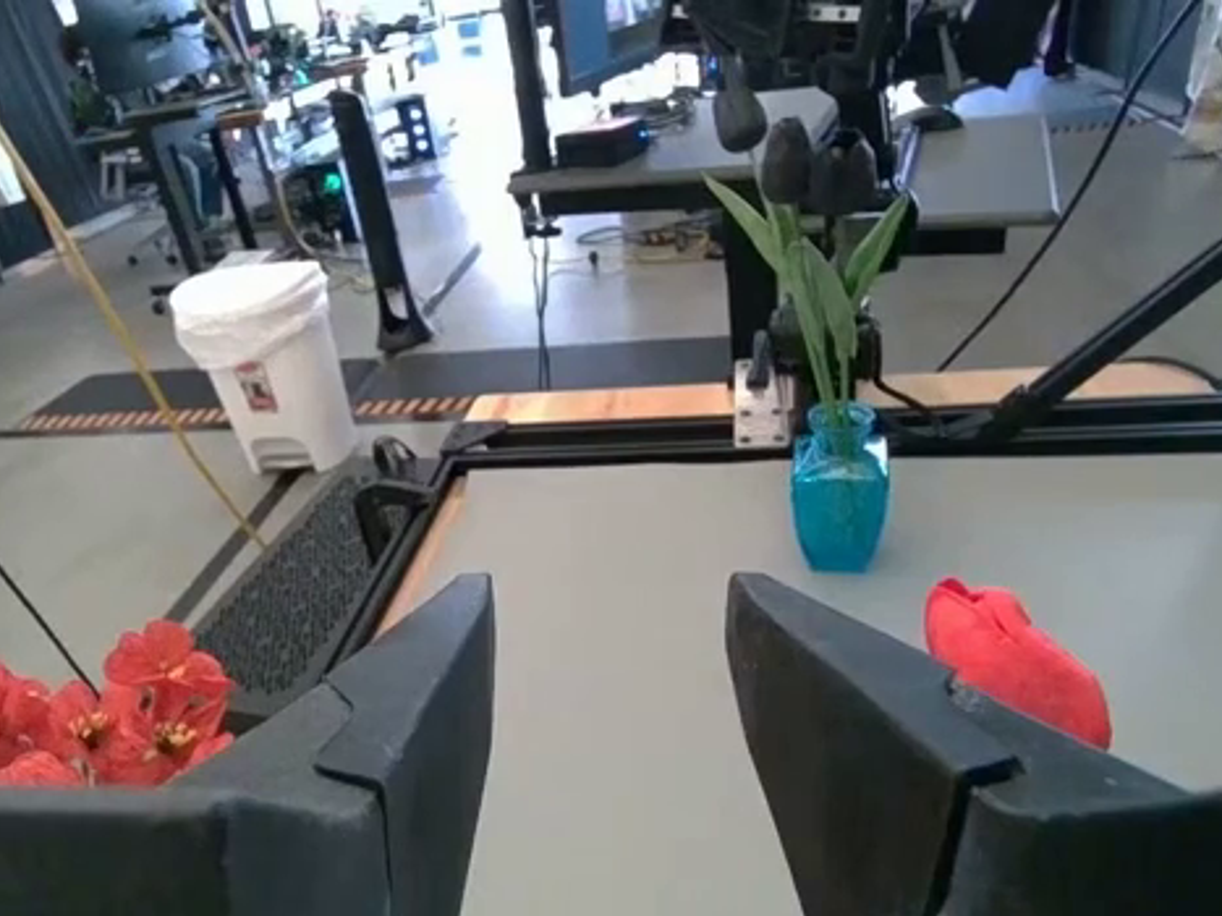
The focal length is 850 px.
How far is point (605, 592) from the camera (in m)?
0.67
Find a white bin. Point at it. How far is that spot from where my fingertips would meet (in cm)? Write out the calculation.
Where the fingertips would meet: pixel (613, 627), depth ≈ 11.0 cm
White bin: pixel (252, 310), depth ≈ 232.7 cm
Ahead = object depth - fingertip depth = 232.7 - 11.0 = 221.7 cm
Right of the fingertips ≈ -78.9 cm
Down from the fingertips ≈ -48.5 cm
Total distance = sqrt(ahead^2 + right^2 + down^2) = sqrt(221.7^2 + (-78.9)^2 + (-48.5)^2) = 240.3 cm
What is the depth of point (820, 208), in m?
0.60
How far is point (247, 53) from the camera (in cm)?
365.8
